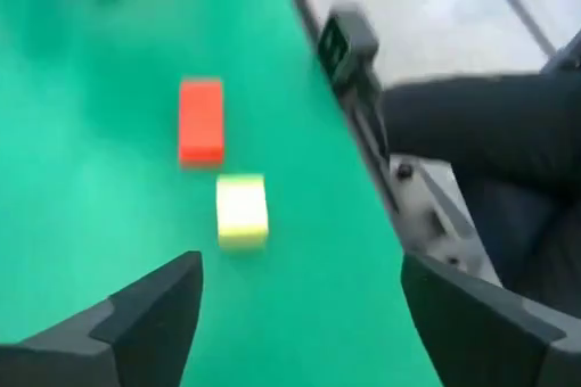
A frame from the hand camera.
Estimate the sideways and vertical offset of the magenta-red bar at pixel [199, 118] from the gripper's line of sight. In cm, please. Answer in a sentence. Jog 6.1 cm left and 2.5 cm up.
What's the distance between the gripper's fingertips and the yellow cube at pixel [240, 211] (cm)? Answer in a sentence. Distance is 12.4 cm.
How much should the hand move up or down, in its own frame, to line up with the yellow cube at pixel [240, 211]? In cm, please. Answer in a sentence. The gripper should go 2.4 cm down.
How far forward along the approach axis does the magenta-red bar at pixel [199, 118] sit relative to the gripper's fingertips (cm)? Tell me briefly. The magenta-red bar at pixel [199, 118]: 18.1 cm.
